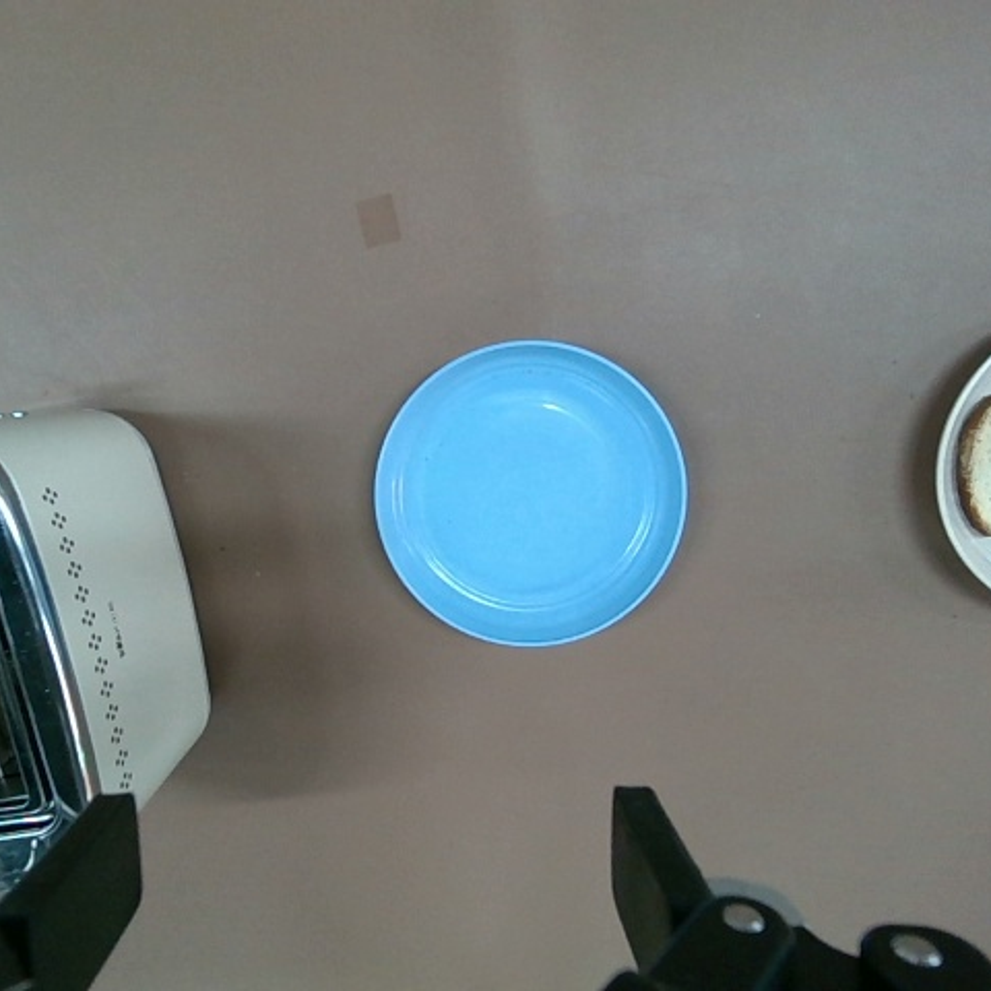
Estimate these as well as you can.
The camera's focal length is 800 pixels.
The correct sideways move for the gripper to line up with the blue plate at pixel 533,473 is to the right.
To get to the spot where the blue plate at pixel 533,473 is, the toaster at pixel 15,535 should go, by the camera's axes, 0.26 m right, 0.03 m up and 0.15 m forward.
